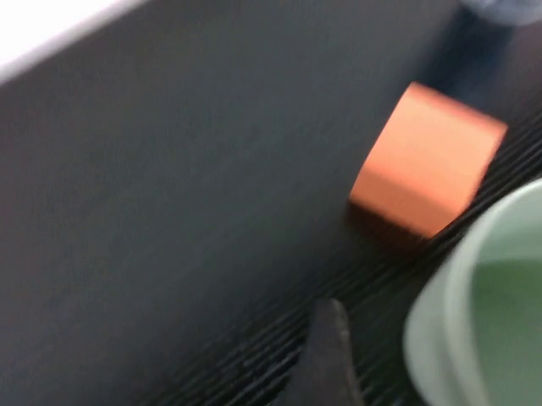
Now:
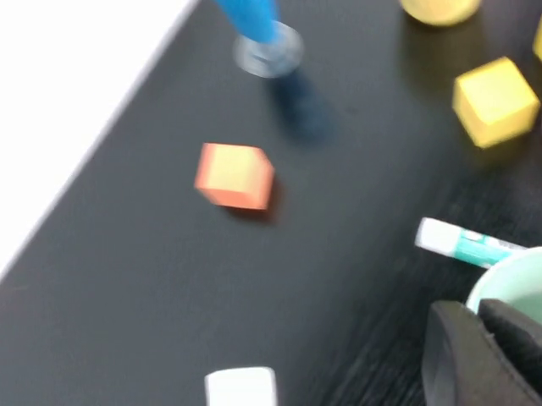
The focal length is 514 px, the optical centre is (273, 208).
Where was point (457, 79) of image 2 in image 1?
out of view
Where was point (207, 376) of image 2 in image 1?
out of view
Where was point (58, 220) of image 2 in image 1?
[27, 74]
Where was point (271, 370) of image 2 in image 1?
out of view
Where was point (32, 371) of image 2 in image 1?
out of view
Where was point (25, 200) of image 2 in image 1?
out of view
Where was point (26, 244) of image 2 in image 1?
out of view
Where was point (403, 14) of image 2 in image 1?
out of view
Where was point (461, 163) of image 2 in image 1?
out of view
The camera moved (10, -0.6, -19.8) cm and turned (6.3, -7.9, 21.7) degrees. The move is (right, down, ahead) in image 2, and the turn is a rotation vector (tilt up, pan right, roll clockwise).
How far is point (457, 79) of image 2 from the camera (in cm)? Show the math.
In image 1: out of view, so can't triangulate
Depth by eye ≈ 39.6 cm
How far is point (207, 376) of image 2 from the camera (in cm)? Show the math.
In image 1: out of view, so can't triangulate
Depth by eye ≈ 37.7 cm
